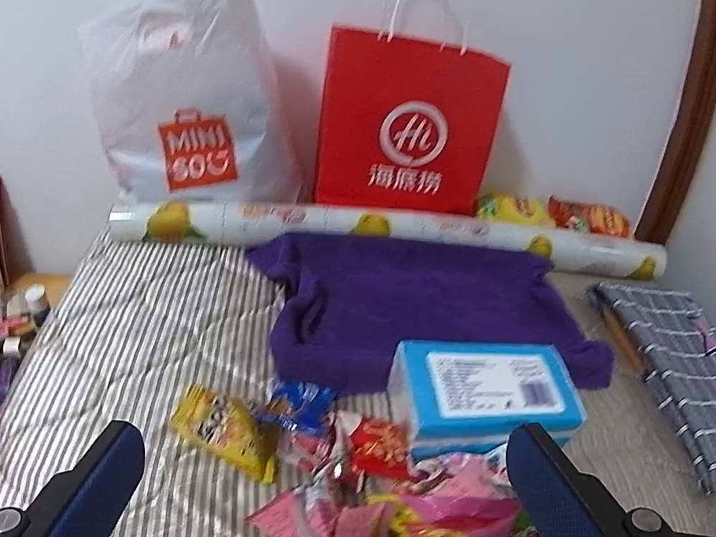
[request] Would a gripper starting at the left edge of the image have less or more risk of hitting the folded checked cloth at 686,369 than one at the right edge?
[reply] Less.
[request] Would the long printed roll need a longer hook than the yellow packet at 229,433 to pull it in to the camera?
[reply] Yes.
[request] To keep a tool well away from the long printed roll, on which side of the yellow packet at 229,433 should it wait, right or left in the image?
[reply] Left.
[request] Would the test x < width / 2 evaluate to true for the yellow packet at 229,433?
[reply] Yes.
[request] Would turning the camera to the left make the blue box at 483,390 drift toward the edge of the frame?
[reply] Yes.
